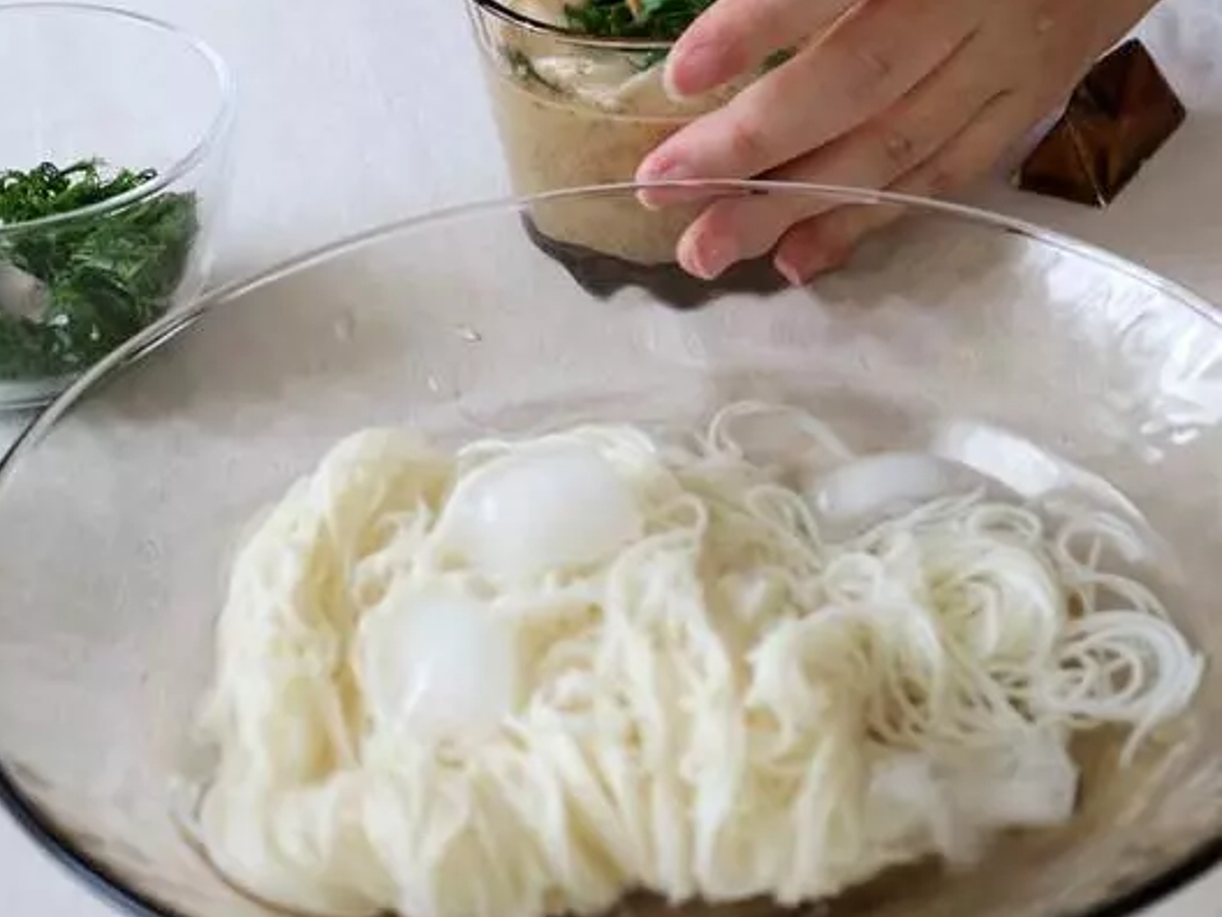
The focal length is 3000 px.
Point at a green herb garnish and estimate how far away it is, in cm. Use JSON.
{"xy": [70, 265], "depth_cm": 68.0}
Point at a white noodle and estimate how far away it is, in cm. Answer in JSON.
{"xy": [667, 688], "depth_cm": 56.0}
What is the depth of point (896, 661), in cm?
57.3
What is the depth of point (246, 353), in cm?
65.5
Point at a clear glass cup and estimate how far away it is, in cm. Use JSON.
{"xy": [577, 70], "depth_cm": 68.4}
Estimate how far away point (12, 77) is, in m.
0.797
